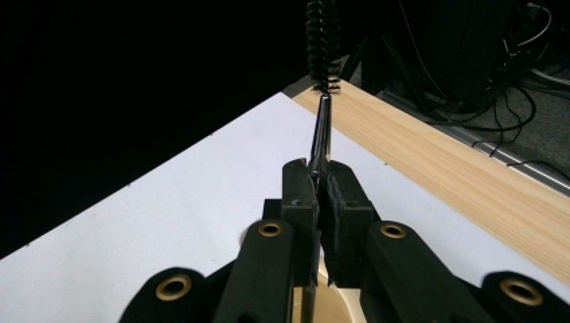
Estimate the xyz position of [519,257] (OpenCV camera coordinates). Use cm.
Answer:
(19.1, 7.8, 23.5)

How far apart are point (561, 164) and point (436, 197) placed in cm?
113.6

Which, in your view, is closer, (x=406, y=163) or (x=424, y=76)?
(x=406, y=163)

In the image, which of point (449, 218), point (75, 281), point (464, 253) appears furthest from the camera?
point (75, 281)

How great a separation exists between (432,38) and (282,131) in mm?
1035

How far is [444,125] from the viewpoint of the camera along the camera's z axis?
126.0cm

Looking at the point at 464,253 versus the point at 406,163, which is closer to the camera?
the point at 464,253

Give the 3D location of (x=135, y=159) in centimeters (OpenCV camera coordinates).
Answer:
(-41.2, -0.5, 80.2)

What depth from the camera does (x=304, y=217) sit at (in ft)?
0.246

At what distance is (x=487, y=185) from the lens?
1.005ft

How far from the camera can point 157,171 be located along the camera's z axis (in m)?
0.384

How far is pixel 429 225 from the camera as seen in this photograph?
267 millimetres

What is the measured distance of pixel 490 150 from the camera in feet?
3.735

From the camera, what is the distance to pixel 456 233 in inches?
10.13

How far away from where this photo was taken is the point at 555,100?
123.0 cm

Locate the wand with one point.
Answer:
[321,127]

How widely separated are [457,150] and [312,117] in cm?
18.0

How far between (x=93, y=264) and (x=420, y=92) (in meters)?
1.331
